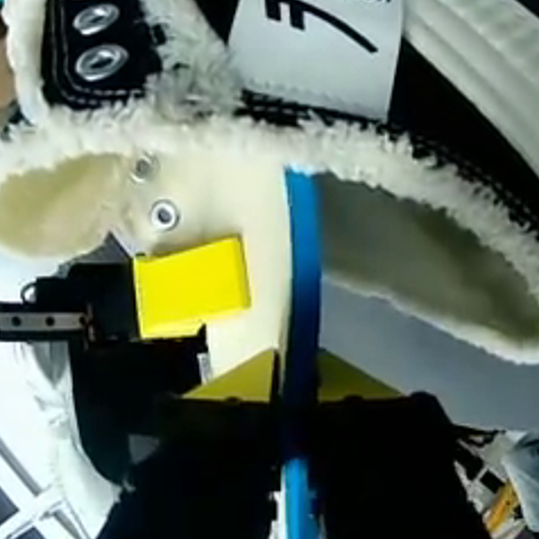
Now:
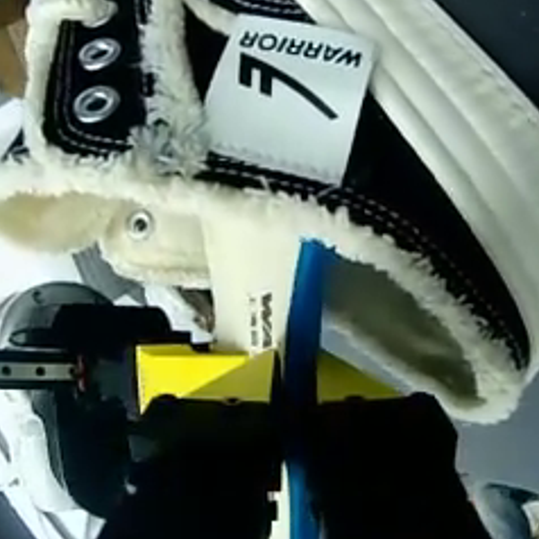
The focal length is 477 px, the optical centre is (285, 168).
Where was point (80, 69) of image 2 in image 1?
[77, 35]
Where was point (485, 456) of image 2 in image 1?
[530, 408]
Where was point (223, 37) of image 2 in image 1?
out of view
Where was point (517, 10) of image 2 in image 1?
out of view
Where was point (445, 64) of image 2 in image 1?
out of view
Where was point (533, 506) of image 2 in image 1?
out of view
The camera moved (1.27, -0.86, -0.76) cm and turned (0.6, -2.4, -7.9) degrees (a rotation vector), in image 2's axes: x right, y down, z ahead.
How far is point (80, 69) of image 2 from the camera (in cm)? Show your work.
Same point in image 1: (77, 35)
Lens distortion: too large to triangulate
Estimated depth ≈ 11.3 cm
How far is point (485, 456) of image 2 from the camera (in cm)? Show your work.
Same point in image 1: (530, 408)
Lens distortion: too large to triangulate
Estimated depth ≈ 22.4 cm
